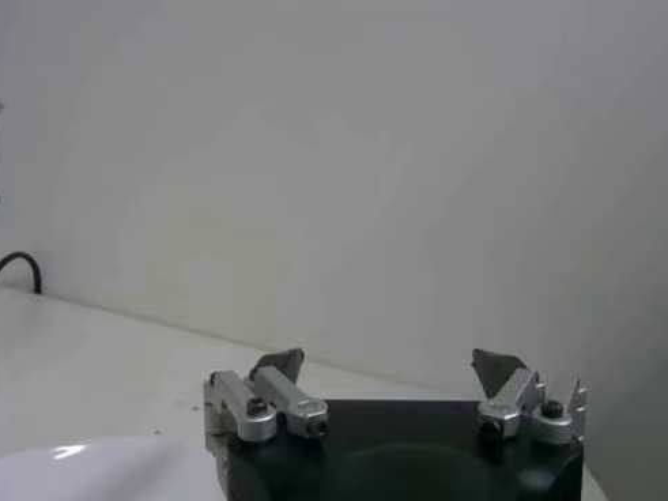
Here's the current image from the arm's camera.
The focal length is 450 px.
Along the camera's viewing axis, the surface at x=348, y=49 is 47.8 cm out.
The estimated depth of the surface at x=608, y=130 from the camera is 44.3 cm.
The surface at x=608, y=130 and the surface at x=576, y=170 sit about 5.2 cm from each other.
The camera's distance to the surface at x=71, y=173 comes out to 55.2 cm.
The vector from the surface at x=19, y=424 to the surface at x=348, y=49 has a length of 44.6 cm.
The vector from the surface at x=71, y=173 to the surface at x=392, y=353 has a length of 43.6 cm.
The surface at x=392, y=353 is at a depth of 51.5 cm.
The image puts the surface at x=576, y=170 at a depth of 45.4 cm.
